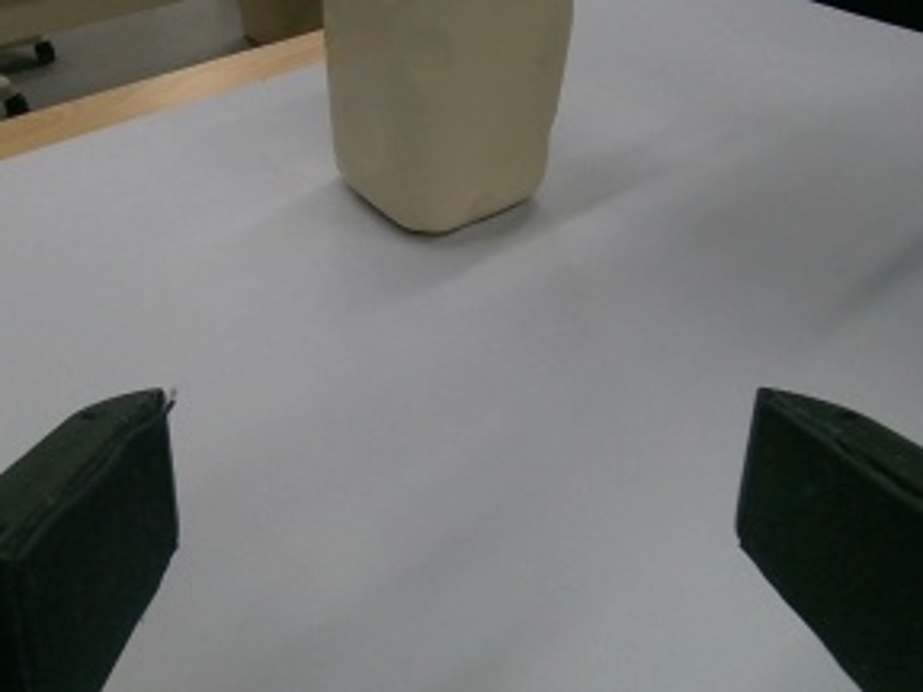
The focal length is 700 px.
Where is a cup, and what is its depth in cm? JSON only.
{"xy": [447, 104], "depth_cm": 25.9}
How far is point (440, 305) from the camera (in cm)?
27.9
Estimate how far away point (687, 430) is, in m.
0.233
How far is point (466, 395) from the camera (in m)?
0.245
